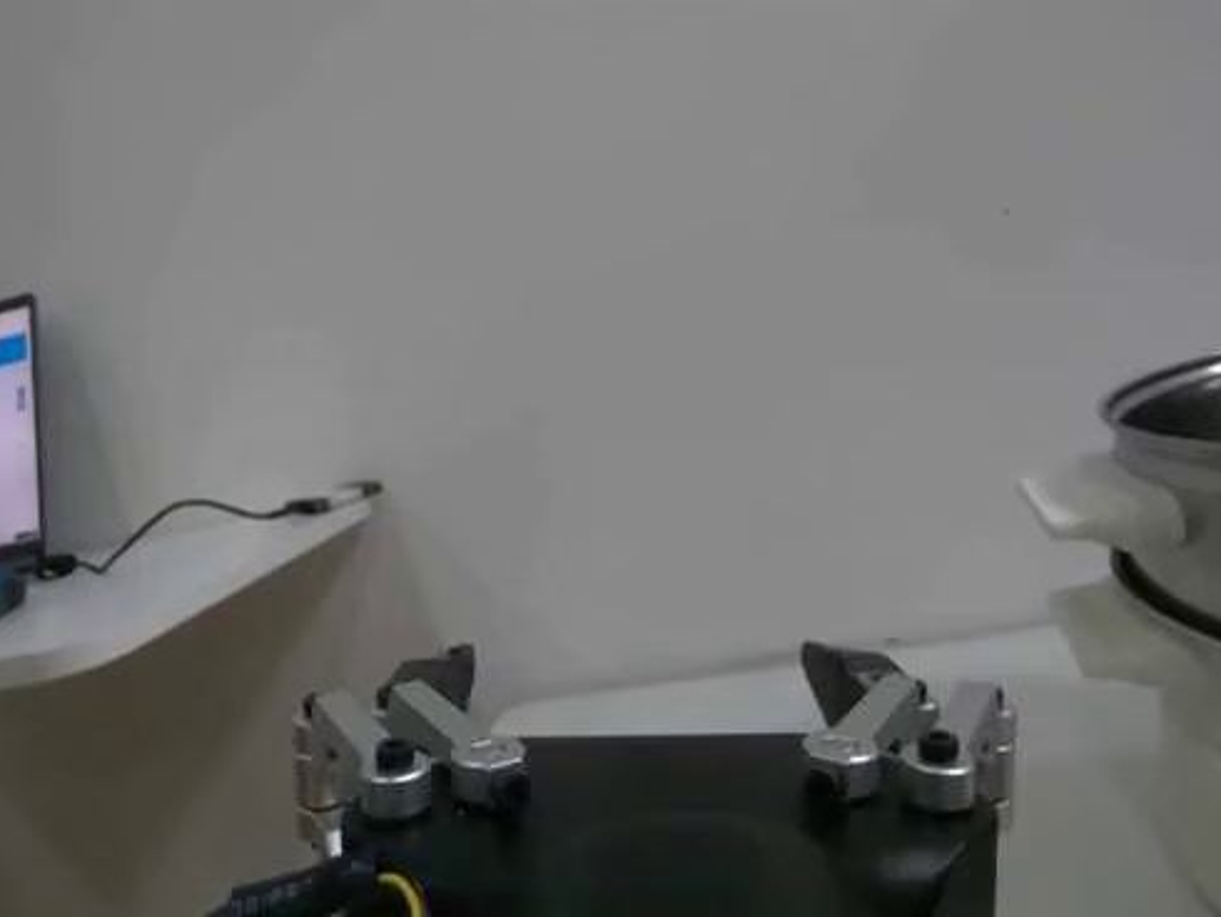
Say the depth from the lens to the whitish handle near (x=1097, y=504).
By my estimate, the whitish handle near (x=1097, y=504) is 12.8 inches from the camera.
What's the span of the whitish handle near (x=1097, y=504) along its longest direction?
From one end to the other, the whitish handle near (x=1097, y=504) is roughly 2.7 inches.
